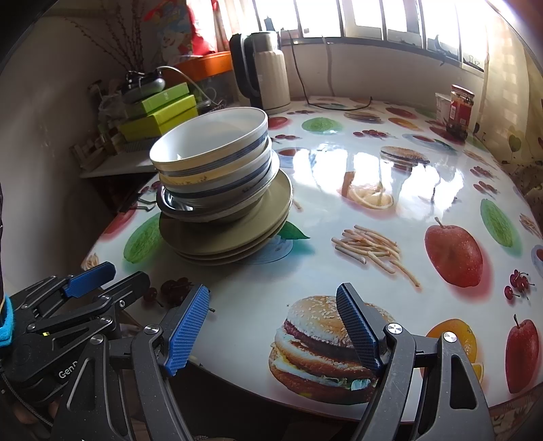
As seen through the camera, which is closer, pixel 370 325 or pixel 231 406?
pixel 370 325

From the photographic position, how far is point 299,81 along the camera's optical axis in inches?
23.16

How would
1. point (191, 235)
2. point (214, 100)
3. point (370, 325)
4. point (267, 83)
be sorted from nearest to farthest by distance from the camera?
point (370, 325)
point (191, 235)
point (267, 83)
point (214, 100)

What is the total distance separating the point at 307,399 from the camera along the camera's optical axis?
107 millimetres

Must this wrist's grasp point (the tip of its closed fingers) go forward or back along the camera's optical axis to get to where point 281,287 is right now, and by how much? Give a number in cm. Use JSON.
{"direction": "forward", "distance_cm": 4.1}

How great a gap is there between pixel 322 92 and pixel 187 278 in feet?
2.334

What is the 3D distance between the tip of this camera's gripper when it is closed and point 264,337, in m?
0.047

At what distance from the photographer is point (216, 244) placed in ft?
0.566

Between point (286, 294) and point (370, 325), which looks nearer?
point (370, 325)

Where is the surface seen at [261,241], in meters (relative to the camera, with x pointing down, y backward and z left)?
(0.010, -0.181, 0.008)

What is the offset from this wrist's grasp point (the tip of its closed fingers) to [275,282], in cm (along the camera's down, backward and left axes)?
(0.8, -4.6, -0.2)

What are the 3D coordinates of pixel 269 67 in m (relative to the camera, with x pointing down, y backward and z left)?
(-0.398, -0.395, 0.003)

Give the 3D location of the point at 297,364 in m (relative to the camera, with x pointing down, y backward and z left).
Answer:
(0.095, -0.124, -0.019)

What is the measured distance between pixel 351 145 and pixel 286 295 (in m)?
0.276

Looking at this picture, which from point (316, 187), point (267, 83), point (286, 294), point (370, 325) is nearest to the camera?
point (370, 325)

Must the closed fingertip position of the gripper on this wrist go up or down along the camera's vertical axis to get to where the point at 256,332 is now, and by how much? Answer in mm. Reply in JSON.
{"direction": "down", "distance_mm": 42}

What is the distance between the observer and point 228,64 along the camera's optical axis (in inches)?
21.37

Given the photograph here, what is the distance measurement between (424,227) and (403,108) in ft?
1.741

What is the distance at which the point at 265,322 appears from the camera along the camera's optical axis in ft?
0.497

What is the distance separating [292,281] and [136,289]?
12.6cm

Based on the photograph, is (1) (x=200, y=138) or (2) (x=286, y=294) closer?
(2) (x=286, y=294)

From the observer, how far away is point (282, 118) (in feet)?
1.474

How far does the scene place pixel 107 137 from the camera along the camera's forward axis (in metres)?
0.599

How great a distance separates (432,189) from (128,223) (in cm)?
45.1

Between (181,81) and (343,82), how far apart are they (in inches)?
20.69

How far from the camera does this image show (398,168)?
0.256 metres

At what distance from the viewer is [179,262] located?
20.6cm
